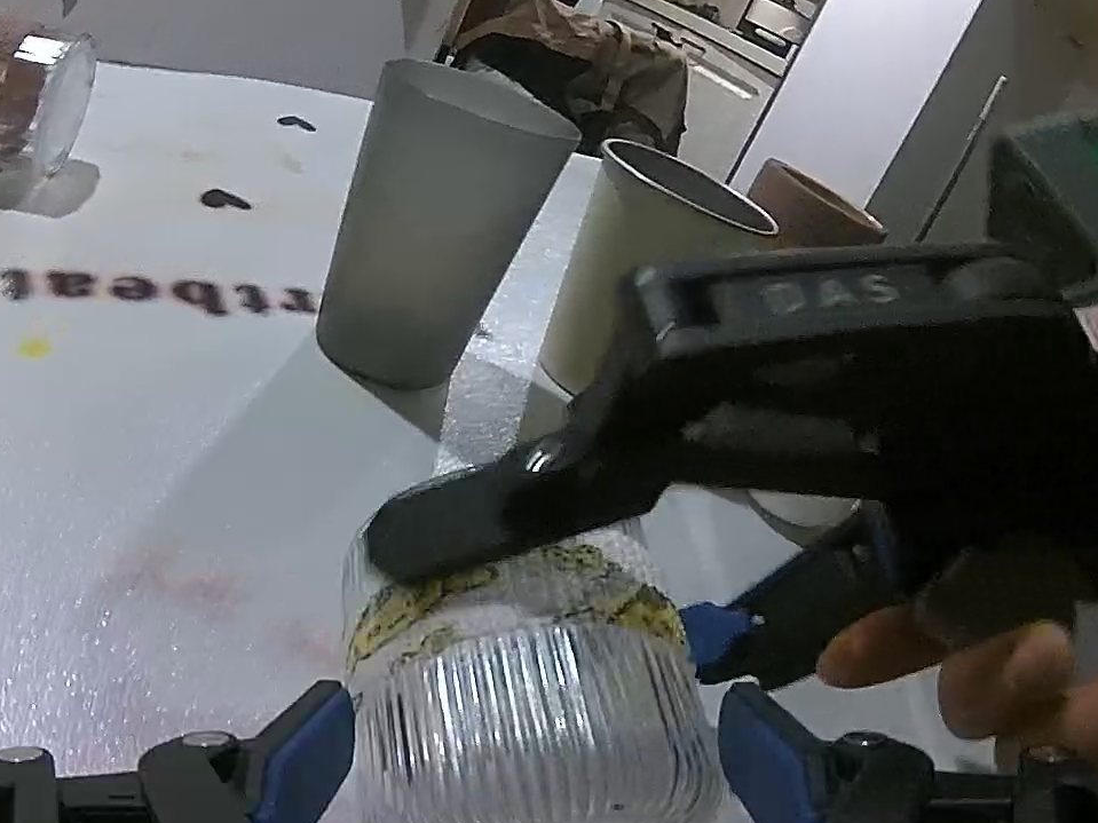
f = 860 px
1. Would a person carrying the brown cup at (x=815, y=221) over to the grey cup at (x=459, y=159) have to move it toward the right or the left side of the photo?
left
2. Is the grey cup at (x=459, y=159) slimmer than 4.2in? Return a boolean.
true
